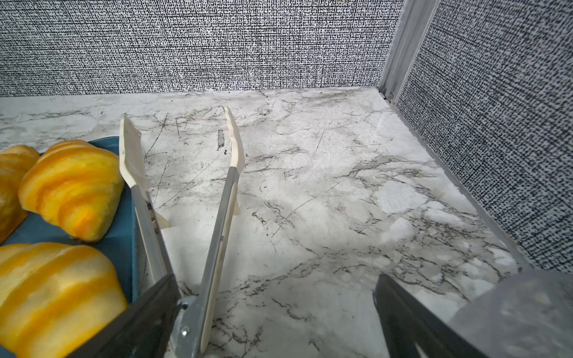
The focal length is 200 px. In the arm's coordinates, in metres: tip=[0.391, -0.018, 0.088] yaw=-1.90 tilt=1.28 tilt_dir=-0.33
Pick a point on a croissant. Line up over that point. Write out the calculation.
Croissant: pixel (72, 185)
Where the gripper would land: (276, 326)
Offset right in the picture ≈ -0.180 m
Offset up in the picture ≈ 0.090 m
Picture right, in the arm's axes = (cos(yaw), sin(yaw)) = (cos(-1.90), sin(-1.90)) = (-0.323, -0.946)
Picture up, in the arm's axes = (-sin(yaw), cos(yaw)) = (0.946, -0.323)
Move = offset right × picture right + offset up × picture up = -0.180 × (-0.323, -0.946) + 0.090 × (0.946, -0.323) = (0.143, 0.141) m
Target = tip + move = (0.391, -0.018) + (0.143, 0.141) = (0.534, 0.123) m
Distance to move = √(0.143² + 0.141²) = 0.201 m
Already lined up (within 0.02 m)? 0.201 ≥ 0.02, so no
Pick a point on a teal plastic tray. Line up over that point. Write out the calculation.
Teal plastic tray: pixel (118, 244)
Where the gripper would land: (276, 326)
Offset right in the picture ≈ -0.142 m
Offset up in the picture ≈ 0.058 m
Picture right, in the arm's axes = (cos(yaw), sin(yaw)) = (cos(-1.90), sin(-1.90)) = (-0.323, -0.946)
Picture up, in the arm's axes = (-sin(yaw), cos(yaw)) = (0.946, -0.323)
Move = offset right × picture right + offset up × picture up = -0.142 × (-0.323, -0.946) + 0.058 × (0.946, -0.323) = (0.101, 0.116) m
Target = tip + move = (0.391, -0.018) + (0.101, 0.116) = (0.492, 0.098) m
Distance to move = √(0.101² + 0.116²) = 0.154 m
Already lined up (within 0.02 m)? 0.154 ≥ 0.02, so no
